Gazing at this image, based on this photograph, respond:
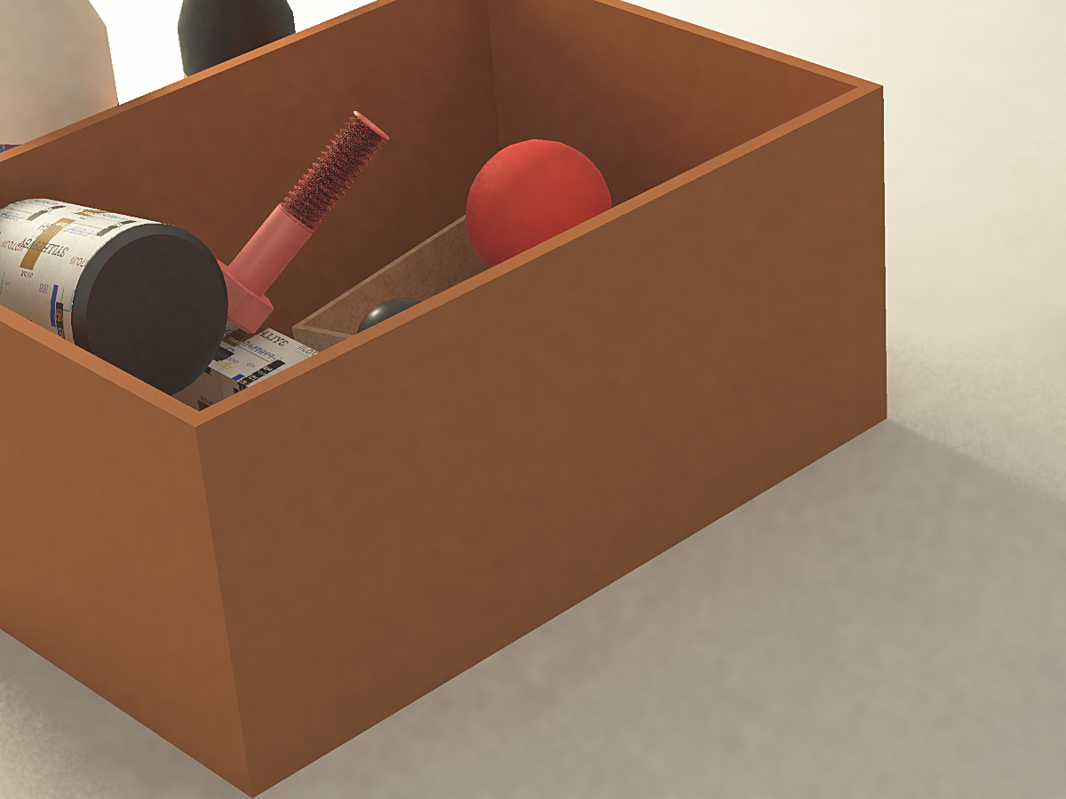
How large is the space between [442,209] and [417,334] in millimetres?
355

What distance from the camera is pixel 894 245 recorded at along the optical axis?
146.7cm

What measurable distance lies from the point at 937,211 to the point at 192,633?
0.573 m

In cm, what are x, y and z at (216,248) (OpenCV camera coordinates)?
(-15.0, -7.2, 133.1)

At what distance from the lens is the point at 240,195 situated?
4.365 feet

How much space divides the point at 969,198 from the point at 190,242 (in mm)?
514

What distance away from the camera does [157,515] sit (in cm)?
106.5

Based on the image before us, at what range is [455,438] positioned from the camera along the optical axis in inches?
43.84

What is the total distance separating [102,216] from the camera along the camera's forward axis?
3.853 feet

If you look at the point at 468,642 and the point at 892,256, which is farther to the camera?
the point at 892,256

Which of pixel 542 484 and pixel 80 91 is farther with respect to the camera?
pixel 80 91

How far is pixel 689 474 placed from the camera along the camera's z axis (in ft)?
4.021

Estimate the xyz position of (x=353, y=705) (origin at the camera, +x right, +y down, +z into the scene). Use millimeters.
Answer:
(-72, 123, 1123)

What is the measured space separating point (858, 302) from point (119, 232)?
0.341 m

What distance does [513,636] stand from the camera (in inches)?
46.39

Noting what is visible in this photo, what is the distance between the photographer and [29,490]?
1.139m

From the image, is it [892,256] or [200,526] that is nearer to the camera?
[200,526]
